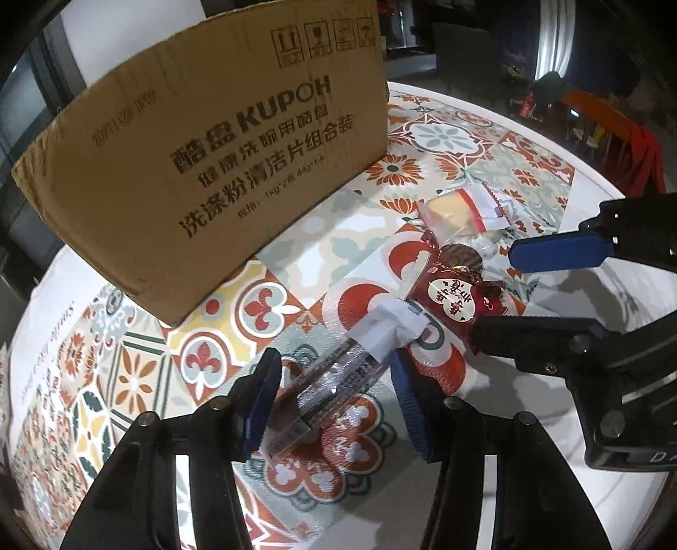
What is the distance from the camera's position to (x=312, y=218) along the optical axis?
188 millimetres

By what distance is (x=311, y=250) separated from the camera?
173mm

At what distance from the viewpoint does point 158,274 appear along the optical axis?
0.123m

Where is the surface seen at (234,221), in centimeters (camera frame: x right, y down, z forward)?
(-6.0, -4.0, 14.5)

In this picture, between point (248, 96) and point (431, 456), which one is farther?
point (248, 96)

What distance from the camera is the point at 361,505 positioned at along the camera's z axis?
0.093 meters

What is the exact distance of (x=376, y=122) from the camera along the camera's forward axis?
0.177 meters

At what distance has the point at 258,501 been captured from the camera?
0.322 feet

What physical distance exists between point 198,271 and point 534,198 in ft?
0.890

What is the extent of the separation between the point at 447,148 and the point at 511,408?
0.234m

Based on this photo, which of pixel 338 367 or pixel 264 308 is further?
pixel 264 308

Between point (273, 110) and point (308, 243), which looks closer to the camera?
point (273, 110)

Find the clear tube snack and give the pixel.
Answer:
(334,379)

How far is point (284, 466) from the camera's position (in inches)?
4.24

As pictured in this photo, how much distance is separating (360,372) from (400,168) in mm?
176

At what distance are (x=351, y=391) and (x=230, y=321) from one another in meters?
0.089

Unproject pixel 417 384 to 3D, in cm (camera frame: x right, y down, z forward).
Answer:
(3.0, 3.5, 8.8)

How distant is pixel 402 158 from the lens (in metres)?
0.215
